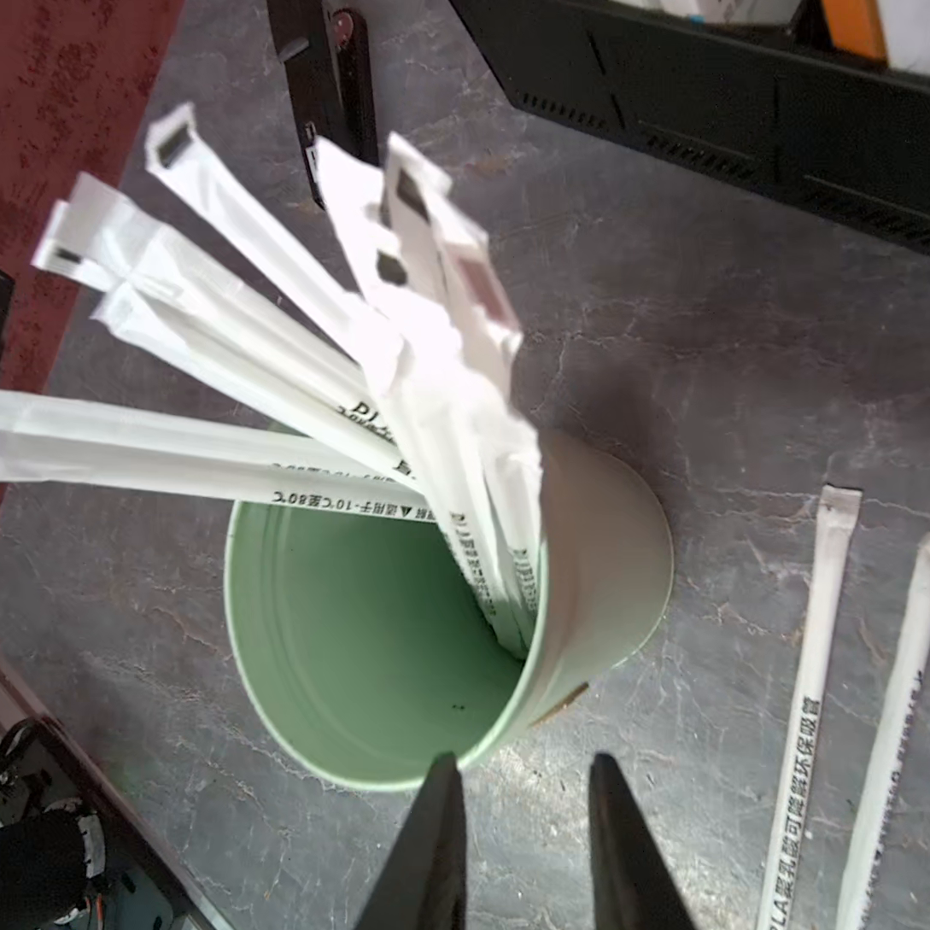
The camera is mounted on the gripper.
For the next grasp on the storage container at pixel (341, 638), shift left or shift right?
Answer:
Left.
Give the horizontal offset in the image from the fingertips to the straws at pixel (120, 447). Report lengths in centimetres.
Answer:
Left 10.4 cm.
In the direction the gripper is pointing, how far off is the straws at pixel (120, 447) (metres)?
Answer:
Around 0.067 m.
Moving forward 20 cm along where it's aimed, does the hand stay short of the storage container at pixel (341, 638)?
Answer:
No.
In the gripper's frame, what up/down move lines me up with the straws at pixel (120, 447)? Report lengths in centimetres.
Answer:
Up 2.8 cm.
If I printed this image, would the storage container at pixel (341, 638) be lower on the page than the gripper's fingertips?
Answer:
No.
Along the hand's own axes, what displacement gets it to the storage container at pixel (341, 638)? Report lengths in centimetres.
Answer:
Left 6.6 cm, down 4.8 cm and forward 8.8 cm.
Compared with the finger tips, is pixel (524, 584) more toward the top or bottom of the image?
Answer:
Top.
